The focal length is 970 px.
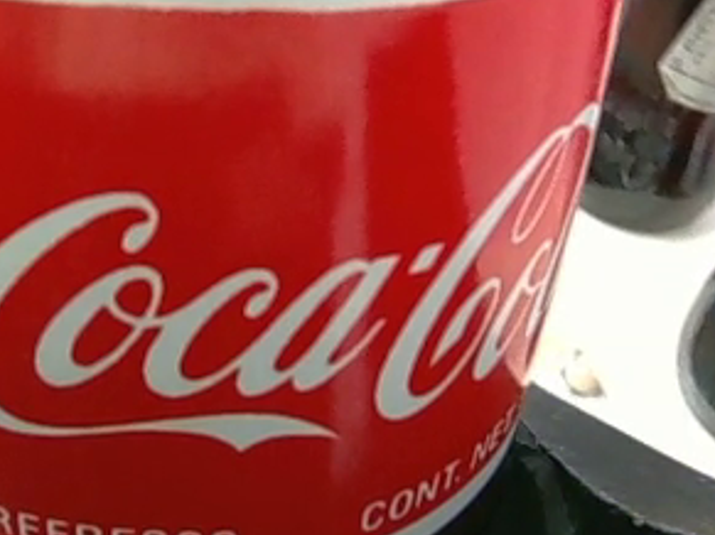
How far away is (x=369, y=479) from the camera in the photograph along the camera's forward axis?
2.62 inches

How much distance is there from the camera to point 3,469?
61 millimetres

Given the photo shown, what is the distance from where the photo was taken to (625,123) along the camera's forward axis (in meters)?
0.313

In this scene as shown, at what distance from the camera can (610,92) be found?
12.32 inches

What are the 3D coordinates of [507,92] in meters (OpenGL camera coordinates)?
(0.008, 0.010, -0.055)

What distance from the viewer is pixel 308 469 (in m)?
0.063

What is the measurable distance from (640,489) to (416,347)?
1.19 inches

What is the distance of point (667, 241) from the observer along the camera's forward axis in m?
0.332

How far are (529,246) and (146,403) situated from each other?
2.7 cm

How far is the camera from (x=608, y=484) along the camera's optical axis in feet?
0.270

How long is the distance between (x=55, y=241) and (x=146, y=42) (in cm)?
1.2

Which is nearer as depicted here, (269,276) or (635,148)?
(269,276)

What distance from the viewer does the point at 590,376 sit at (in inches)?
12.17

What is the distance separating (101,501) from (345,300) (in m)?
0.021

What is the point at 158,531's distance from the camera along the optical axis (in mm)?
63

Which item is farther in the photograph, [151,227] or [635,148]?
[635,148]

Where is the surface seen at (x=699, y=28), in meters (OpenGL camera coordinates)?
(0.094, 0.067, -0.278)

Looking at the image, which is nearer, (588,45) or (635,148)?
(588,45)

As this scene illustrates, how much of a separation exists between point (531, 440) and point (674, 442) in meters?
0.207

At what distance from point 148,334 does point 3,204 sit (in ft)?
0.036

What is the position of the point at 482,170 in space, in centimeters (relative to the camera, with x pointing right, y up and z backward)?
(0.7, 0.6, -5.7)
